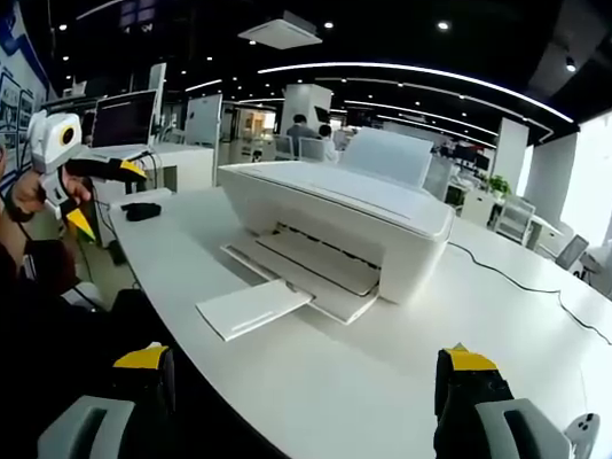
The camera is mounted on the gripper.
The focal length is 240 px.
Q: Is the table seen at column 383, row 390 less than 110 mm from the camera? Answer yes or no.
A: no
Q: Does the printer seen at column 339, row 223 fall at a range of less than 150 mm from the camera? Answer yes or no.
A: no
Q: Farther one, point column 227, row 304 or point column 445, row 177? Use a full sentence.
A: Between point column 227, row 304 and point column 445, row 177, the more distant from the lens is point column 445, row 177.
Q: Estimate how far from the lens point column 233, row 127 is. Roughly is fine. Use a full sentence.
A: Along the camera's viewing axis, point column 233, row 127 is 4920 mm out.
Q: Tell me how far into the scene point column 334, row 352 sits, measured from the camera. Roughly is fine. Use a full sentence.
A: The z-distance from the camera to point column 334, row 352 is 258 mm.
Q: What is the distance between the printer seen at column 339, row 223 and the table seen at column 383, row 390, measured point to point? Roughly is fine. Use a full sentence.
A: The Euclidean distance from the printer seen at column 339, row 223 to the table seen at column 383, row 390 measures 212 mm.
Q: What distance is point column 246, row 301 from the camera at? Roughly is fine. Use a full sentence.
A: From the viewpoint of this photo, point column 246, row 301 is 261 mm away.
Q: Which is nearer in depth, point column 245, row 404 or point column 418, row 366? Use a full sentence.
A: Between point column 418, row 366 and point column 245, row 404, the nearer to the camera turns out to be point column 245, row 404.
